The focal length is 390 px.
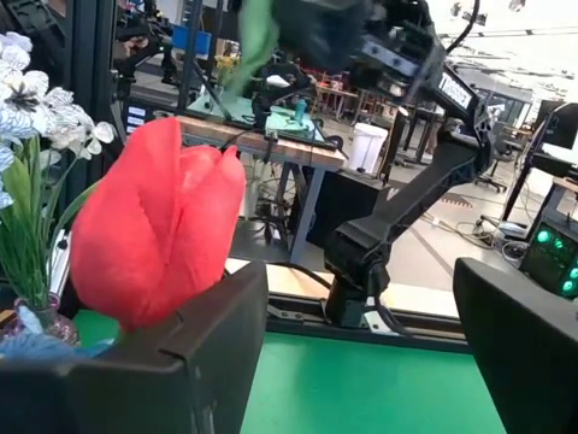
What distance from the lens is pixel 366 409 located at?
18.21 inches

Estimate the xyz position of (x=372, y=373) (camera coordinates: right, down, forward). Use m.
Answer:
(0.115, 0.212, 0.525)

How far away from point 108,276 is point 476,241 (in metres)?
4.099

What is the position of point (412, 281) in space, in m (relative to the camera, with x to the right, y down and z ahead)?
(0.876, 0.455, 2.709)

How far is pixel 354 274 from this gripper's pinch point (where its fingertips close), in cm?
43.0

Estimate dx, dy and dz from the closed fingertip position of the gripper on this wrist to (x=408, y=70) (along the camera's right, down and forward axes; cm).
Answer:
(7.3, -12.9, 18.3)

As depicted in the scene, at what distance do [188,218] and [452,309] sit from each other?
2.389 feet

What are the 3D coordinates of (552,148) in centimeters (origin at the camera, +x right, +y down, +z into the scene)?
(241.5, -62.5, 338.8)

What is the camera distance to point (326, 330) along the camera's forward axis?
1.886 feet

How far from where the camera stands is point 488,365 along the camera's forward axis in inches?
3.32

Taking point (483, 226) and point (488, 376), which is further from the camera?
point (483, 226)

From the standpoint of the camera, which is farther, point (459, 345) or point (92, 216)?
point (459, 345)

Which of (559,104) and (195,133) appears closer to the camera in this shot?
(195,133)

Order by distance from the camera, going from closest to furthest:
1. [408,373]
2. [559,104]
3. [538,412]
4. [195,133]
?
[538,412] < [408,373] < [195,133] < [559,104]

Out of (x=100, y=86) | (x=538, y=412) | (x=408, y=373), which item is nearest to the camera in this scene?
(x=538, y=412)

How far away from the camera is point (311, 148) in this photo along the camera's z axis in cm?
183.5

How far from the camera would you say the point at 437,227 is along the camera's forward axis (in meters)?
3.902

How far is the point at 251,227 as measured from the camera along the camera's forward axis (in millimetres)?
2579

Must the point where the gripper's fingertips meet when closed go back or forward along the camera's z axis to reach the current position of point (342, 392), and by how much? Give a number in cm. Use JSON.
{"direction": "forward", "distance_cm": 37.4}

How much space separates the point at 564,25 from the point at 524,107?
2.998ft

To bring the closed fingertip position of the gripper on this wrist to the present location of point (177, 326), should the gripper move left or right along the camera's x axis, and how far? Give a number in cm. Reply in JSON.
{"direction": "left", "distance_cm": 3.8}

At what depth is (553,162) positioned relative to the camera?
338.6 cm

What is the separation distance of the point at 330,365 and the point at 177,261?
1.588 ft

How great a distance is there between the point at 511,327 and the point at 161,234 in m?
0.074

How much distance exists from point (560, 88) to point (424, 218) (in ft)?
7.213

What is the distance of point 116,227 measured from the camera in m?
0.082

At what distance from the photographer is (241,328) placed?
85mm
